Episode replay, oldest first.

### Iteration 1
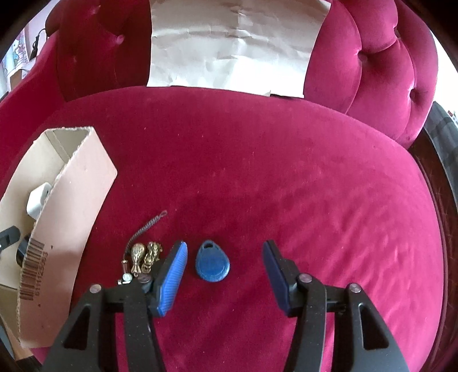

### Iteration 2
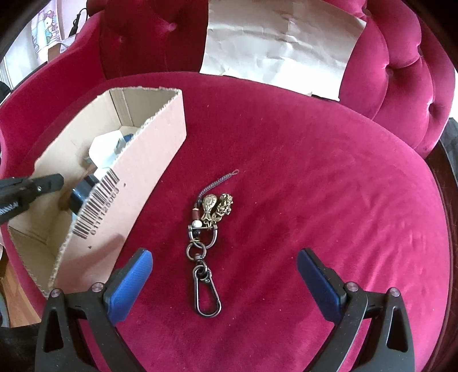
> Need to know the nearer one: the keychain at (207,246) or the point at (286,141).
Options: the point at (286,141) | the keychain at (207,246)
the keychain at (207,246)
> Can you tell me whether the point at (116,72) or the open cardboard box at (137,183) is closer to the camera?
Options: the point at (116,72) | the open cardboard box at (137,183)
the open cardboard box at (137,183)
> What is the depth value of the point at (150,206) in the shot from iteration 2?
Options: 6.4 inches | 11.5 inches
6.4 inches
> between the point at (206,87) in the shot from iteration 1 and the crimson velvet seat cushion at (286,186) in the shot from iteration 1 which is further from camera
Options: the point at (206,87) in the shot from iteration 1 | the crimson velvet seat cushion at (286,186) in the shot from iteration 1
the point at (206,87) in the shot from iteration 1
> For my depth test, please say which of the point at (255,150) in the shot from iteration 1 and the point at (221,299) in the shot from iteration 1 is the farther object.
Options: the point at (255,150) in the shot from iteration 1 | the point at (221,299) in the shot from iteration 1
the point at (255,150) in the shot from iteration 1
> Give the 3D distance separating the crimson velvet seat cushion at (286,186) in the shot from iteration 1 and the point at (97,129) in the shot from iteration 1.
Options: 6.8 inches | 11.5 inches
11.5 inches
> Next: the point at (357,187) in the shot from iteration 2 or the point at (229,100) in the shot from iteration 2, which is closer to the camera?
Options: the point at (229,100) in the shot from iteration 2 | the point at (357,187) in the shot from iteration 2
the point at (357,187) in the shot from iteration 2
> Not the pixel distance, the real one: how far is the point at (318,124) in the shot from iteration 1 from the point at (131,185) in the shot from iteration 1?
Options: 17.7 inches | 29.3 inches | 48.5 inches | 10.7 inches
10.7 inches
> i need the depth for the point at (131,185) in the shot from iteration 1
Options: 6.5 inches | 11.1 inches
6.5 inches
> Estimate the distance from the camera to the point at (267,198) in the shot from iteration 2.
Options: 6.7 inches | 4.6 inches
6.7 inches
